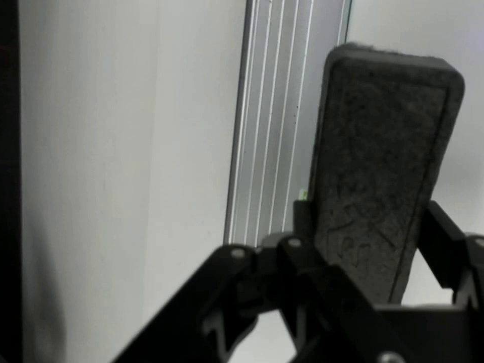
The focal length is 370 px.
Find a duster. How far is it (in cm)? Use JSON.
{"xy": [383, 141], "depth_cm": 15.0}
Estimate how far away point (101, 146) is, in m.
0.589
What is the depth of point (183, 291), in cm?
9.9
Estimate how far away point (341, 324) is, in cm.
8.0
